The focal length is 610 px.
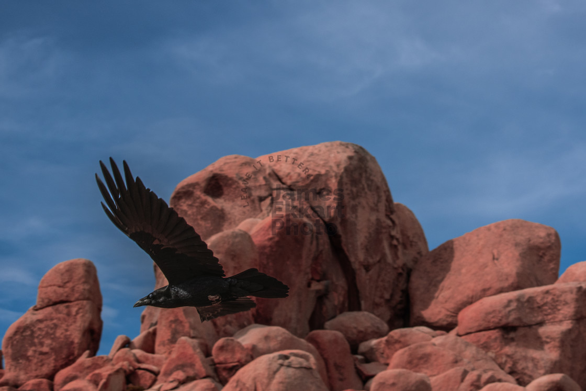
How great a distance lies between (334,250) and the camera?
18266 millimetres

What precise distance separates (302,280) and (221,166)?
546 cm

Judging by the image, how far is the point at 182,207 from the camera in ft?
64.1

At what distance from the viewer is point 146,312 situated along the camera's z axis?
17.6 m

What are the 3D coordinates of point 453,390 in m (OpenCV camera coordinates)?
(3.25, 3.96, 12.43)

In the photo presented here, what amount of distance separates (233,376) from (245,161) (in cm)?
921

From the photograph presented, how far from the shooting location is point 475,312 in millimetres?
15500

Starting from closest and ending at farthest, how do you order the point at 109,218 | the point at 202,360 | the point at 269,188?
the point at 109,218, the point at 202,360, the point at 269,188

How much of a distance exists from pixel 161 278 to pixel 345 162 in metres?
6.46

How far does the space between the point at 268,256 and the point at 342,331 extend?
2.83 m

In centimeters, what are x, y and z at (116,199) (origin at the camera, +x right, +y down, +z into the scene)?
(-135, 3, 468)

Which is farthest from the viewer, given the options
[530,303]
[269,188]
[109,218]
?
[269,188]

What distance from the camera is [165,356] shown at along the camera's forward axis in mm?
13633

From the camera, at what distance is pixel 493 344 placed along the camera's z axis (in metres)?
14.8

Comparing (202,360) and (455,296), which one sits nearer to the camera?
(202,360)

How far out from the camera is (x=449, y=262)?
1859cm

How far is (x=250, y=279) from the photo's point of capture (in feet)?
15.9

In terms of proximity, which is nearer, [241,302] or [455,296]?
[241,302]

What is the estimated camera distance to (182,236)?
189 inches

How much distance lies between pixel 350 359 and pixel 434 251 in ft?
20.6

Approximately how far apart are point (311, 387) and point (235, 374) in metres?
1.56

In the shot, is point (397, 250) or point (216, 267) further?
point (397, 250)

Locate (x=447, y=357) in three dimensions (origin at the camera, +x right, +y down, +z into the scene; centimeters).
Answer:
(339, 356, 1348)
